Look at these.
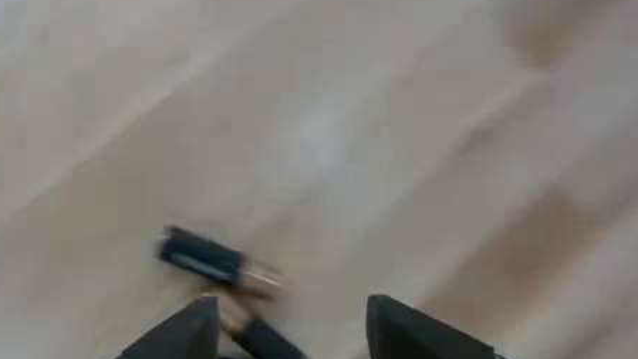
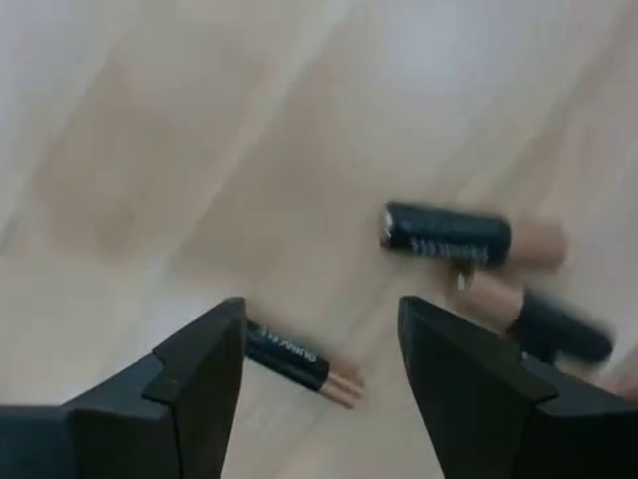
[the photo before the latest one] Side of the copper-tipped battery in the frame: left.
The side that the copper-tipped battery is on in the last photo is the right.
